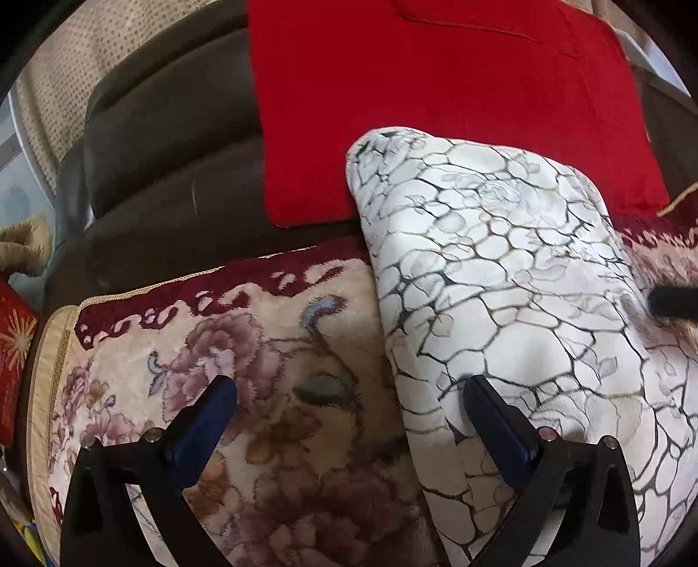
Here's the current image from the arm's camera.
Between the spot at (402, 384) and the spot at (346, 134), the one that comes first in depth is the spot at (402, 384).
The spot at (217, 415) sits 87 mm from the camera.
From where the picture was taken, the spot at (254, 199) is about 302 mm away.
Measured from the camera, the farther of the spot at (263, 442) and the spot at (271, 133) is the spot at (271, 133).
Relative to the camera, the spot at (386, 415) sits at a depth of 155 mm.
